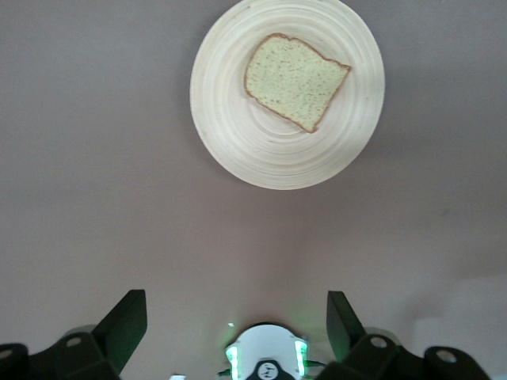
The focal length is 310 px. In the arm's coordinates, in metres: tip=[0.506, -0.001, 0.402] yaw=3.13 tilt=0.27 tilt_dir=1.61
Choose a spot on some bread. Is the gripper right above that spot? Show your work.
Bread: at (289, 78)
Where the gripper would land: (245, 150)
Error right in the image ≈ 0.073 m
Error up in the image ≈ 0.115 m
Image right, in the arm's axes = (cos(yaw), sin(yaw)) = (cos(3.13), sin(3.13)) = (-1.000, 0.012)
Image up, in the arm's axes = (-sin(yaw), cos(yaw)) = (-0.012, -1.000)
Move = error right · image right + error up · image up = 0.073 · (-1.000, 0.012) + 0.115 · (-0.012, -1.000) = (-0.074, -0.114) m
New position = tip + move = (0.506, -0.001) + (-0.074, -0.114) = (0.432, -0.115) m
Length of the move = √((-0.074)² + (-0.114)²) = 0.136 m
Lined up (within 0.02 m)? 0.136 ≥ 0.02, so no
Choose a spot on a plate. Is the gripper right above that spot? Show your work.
Plate: at (264, 150)
Where the gripper would land: (245, 150)
Error right in the image ≈ 0.034 m
Error up in the image ≈ -0.002 m
Image right, in the arm's axes = (cos(yaw), sin(yaw)) = (cos(3.13), sin(3.13)) = (-1.000, 0.012)
Image up, in the arm's axes = (-sin(yaw), cos(yaw)) = (-0.012, -1.000)
Move = error right · image right + error up · image up = 0.034 · (-1.000, 0.012) + (-0.002) · (-0.012, -1.000) = (-0.034, 0.002) m
New position = tip + move = (0.506, -0.001) + (-0.034, 0.002) = (0.472, 0.001) m
Length of the move = √((-0.034)² + 0.002²) = 0.034 m
Lined up (within 0.02 m)? 0.034 ≥ 0.02, so no
